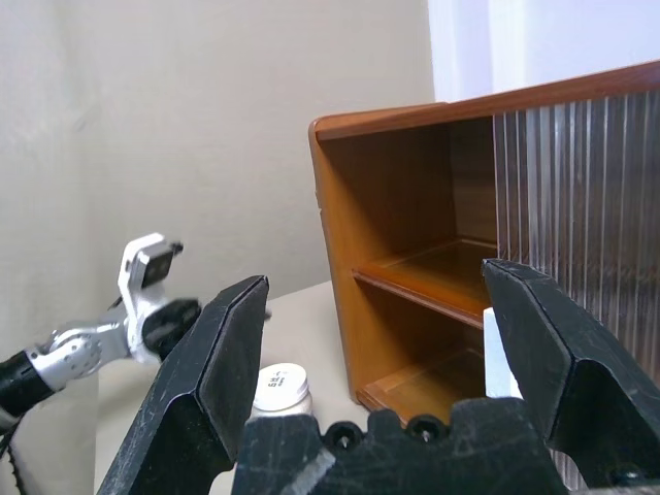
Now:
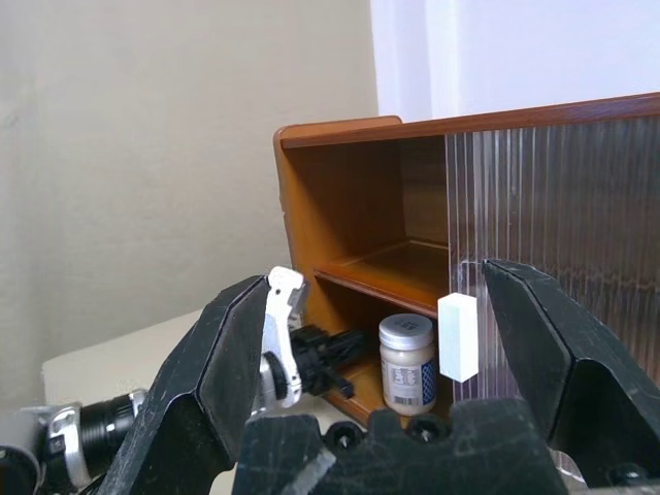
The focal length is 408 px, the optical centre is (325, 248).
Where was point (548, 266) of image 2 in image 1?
[622, 270]
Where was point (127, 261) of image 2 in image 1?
[183, 258]
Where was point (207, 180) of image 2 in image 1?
[259, 179]
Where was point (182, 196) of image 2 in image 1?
[234, 194]
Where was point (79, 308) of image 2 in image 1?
hidden
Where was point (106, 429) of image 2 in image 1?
hidden
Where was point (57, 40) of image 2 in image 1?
[118, 49]
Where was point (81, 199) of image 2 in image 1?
[141, 199]
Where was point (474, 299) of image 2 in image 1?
hidden
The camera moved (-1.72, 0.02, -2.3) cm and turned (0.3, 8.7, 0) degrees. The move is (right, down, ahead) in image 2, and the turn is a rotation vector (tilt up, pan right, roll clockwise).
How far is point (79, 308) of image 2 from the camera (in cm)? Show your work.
Match in image 1: hidden, so can't triangulate
Estimated depth ≈ 70.4 cm
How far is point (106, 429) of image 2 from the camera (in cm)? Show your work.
Match in image 1: hidden, so can't triangulate
Estimated depth ≈ 29.2 cm
